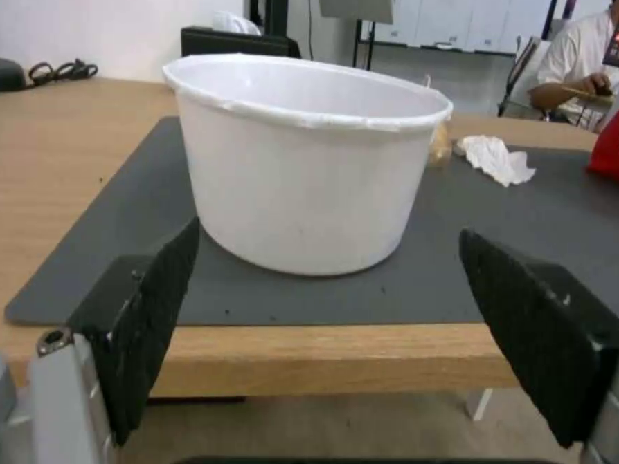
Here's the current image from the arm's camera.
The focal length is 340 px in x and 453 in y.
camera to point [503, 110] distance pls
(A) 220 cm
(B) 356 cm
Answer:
A
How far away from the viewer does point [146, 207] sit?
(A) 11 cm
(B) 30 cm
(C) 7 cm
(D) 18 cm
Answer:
B
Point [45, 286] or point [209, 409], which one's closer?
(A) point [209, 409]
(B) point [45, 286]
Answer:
B
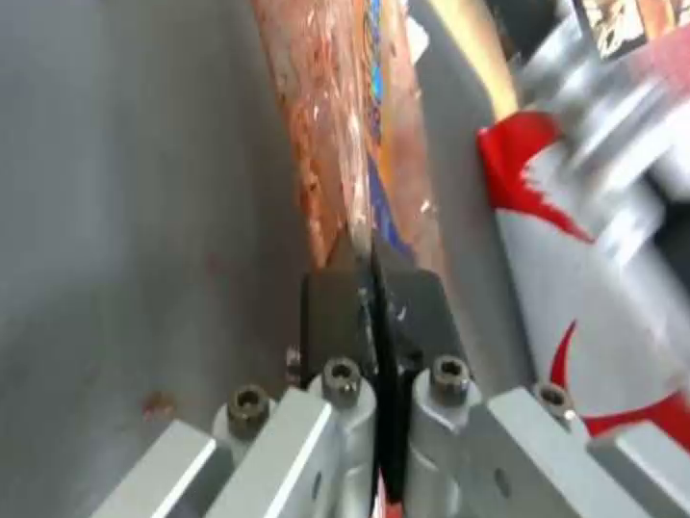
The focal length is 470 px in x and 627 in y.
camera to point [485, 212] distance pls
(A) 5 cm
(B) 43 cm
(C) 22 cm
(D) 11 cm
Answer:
B
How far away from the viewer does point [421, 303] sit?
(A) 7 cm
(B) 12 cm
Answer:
B
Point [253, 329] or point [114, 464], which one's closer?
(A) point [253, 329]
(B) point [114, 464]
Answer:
B
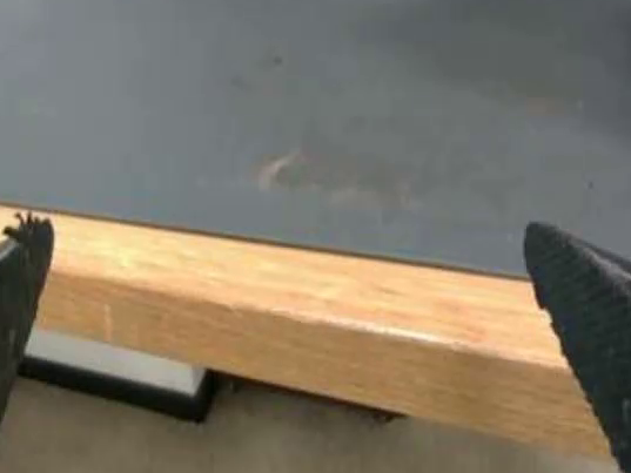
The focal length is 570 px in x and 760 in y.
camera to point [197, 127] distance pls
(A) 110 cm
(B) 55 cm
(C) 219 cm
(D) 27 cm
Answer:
D
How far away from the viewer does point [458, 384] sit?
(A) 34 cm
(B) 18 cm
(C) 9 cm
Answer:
B
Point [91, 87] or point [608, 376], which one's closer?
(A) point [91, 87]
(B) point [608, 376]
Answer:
B
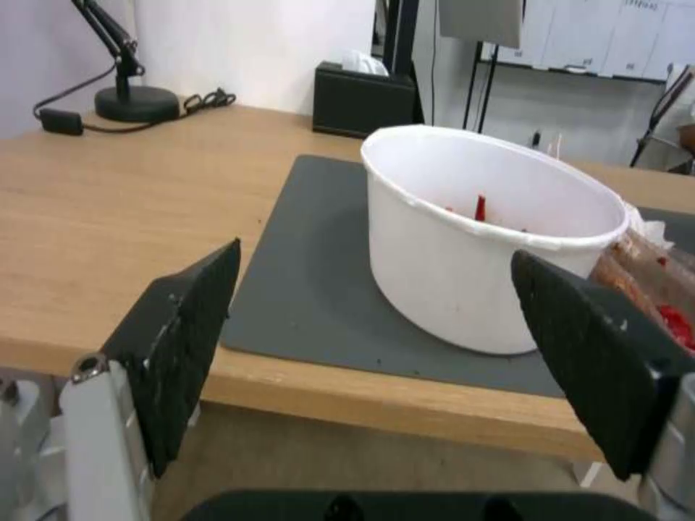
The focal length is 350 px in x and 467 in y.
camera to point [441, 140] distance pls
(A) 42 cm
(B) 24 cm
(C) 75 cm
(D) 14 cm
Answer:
A
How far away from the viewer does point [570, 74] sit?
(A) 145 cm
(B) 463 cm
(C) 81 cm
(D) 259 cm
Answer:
D
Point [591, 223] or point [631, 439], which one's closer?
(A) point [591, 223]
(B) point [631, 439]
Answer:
B
